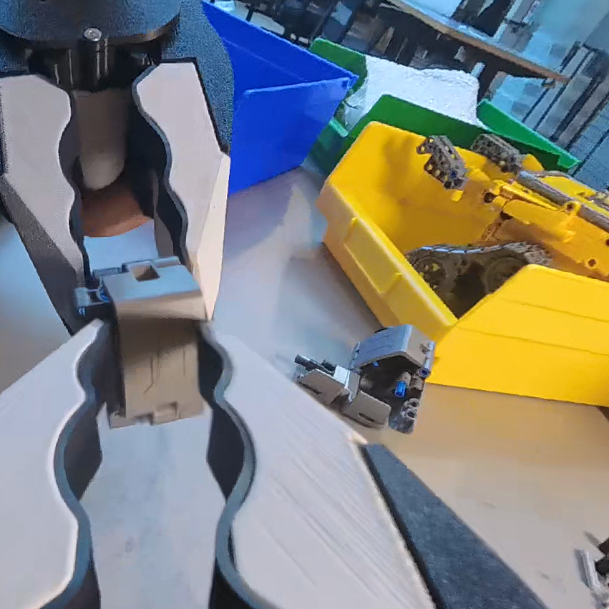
Q: How far back from the lens is the yellow bin @ column 576, row 343? [cm]
A: 43.5
Q: Compared with the point at column 388, row 560, is the point at column 567, row 227 farther from the camera?
A: Yes.
Q: If I drew a straight line from the yellow bin @ column 576, row 343 to the point at column 200, row 474, how long would it be? [cm]
A: 28.6
Q: How far does the point at column 41, row 142 lie from the point of view of this shot? [cm]
A: 18.2
